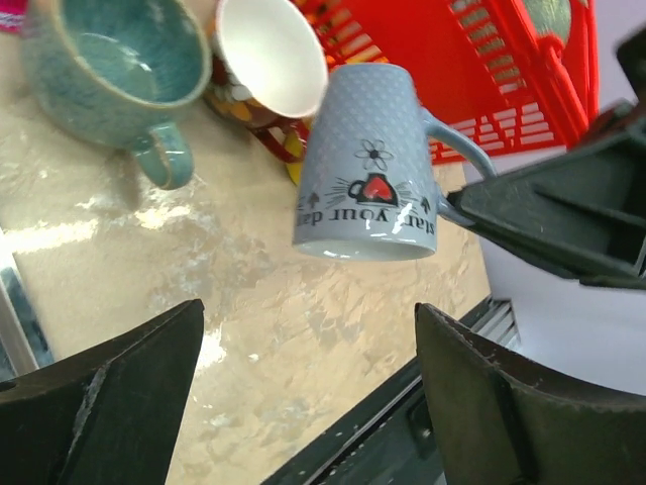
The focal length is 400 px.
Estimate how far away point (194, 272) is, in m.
0.33
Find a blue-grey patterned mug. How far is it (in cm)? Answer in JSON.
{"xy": [368, 167], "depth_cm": 16.2}
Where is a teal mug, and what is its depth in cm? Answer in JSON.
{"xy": [112, 71], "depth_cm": 29.6}
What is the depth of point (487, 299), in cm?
72.8
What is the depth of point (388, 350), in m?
0.50
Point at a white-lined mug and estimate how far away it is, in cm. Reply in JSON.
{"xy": [267, 56], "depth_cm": 36.4}
